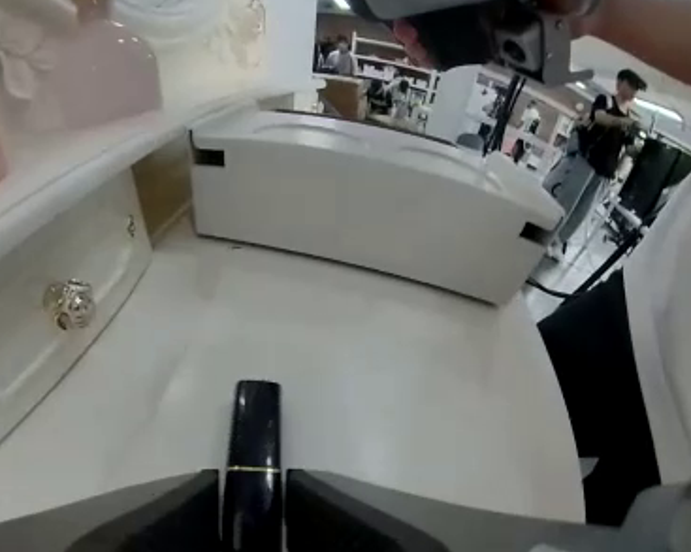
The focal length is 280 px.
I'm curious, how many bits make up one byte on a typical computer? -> Eight bits
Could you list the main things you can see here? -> There's a white vanity-like table with a drawer and ornate knob, a white curved piece standing on it, a black tube with a gold band, a pink bottle-like object, and people and shelves in the background.
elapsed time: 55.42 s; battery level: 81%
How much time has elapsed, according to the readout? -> 55.42 s
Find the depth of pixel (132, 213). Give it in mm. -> 132 mm from the camera.
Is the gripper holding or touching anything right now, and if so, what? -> It has a shiny black tube with a thin gold band between its fingers.
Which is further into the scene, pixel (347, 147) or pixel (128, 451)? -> Pixel (347, 147), it's more distant.
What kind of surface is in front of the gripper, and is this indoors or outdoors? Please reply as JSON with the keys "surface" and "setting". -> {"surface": "white tabletop", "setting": "indoors"}
